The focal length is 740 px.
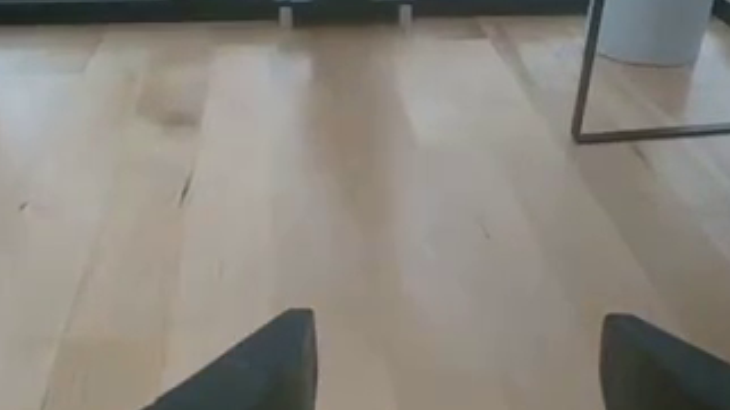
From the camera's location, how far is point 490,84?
1.896ft

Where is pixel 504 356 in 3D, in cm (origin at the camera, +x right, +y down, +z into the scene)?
(6.4, 6.9, 33.2)

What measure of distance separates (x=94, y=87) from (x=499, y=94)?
0.306 m

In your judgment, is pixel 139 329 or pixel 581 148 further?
pixel 581 148

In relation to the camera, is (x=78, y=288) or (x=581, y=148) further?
(x=581, y=148)

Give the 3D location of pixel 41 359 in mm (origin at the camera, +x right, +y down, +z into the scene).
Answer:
(-142, 68, 328)

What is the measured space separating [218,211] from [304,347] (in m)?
0.342

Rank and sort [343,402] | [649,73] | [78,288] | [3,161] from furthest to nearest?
1. [649,73]
2. [3,161]
3. [78,288]
4. [343,402]

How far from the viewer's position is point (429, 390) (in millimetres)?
314

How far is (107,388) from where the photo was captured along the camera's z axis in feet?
1.028

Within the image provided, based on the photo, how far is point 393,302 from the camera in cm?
36.2

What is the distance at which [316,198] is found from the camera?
0.439 meters

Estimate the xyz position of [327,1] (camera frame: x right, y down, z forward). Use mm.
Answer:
(-32, -181, 667)

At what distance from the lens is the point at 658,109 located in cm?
54.3

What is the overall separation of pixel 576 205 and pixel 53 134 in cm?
34.2

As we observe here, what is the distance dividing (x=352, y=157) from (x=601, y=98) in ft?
0.684

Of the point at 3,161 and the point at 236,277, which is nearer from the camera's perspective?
the point at 236,277

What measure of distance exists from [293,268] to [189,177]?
0.373 feet

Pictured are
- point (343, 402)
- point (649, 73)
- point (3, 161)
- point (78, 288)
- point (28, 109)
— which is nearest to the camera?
point (343, 402)

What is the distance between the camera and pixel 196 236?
405 millimetres

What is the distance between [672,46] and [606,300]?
32.2 cm

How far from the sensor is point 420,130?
0.514m

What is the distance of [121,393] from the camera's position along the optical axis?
0.312m
